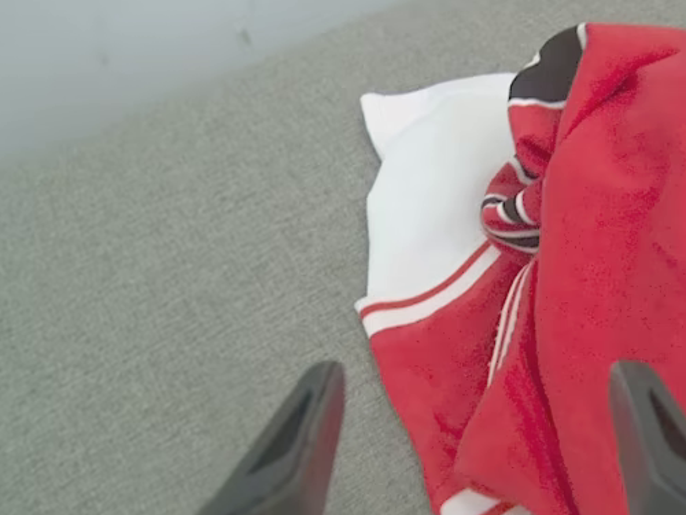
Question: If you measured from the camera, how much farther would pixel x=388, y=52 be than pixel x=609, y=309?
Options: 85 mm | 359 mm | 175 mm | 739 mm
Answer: 175 mm

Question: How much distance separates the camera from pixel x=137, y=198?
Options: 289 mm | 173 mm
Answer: 289 mm

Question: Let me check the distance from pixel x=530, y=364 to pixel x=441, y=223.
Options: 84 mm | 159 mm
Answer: 84 mm

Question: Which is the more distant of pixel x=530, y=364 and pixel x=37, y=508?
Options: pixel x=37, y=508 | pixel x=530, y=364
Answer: pixel x=37, y=508

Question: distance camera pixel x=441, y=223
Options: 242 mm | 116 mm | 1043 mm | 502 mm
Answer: 242 mm

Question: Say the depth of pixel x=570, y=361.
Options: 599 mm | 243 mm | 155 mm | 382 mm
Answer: 155 mm

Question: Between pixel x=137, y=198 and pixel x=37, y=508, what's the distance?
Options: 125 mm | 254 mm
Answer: 125 mm

